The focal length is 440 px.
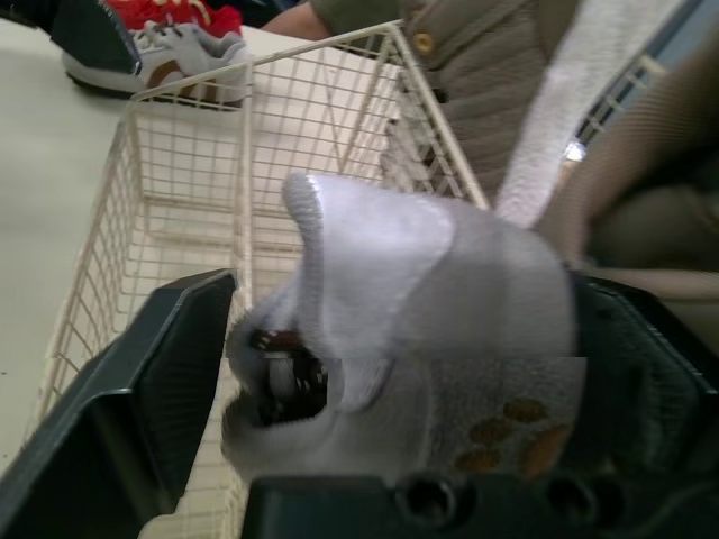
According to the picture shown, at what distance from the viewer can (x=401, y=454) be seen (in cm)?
7.4

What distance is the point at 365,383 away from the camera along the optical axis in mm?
73

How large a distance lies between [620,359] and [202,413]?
75 mm

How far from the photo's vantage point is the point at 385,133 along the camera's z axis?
0.868 feet

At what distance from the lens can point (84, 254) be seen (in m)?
0.177

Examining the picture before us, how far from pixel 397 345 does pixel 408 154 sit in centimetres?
17.3

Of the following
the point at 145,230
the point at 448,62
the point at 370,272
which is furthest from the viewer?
the point at 145,230

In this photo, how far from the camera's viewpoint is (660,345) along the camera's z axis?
0.069 m

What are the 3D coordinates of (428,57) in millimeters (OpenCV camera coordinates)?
(31, -95, 194)

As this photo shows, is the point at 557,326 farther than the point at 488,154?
No

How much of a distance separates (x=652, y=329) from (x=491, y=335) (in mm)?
26

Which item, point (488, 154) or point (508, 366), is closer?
point (508, 366)

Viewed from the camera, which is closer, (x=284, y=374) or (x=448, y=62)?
(x=284, y=374)

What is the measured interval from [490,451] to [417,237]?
3.8 centimetres

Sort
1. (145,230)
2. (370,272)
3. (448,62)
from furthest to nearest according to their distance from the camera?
1. (145,230)
2. (448,62)
3. (370,272)

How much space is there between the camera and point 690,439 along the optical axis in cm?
6.3

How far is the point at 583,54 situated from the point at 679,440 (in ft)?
0.560

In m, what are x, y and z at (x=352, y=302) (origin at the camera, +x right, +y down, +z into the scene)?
(-0.001, 0.005, 0.069)

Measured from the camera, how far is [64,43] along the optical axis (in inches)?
7.48

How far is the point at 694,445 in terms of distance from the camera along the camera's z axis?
6.3 cm

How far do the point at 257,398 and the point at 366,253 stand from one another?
0.128 feet

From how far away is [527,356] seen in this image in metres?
0.072

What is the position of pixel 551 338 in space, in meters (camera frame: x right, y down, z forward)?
(0.032, 0.011, 0.073)
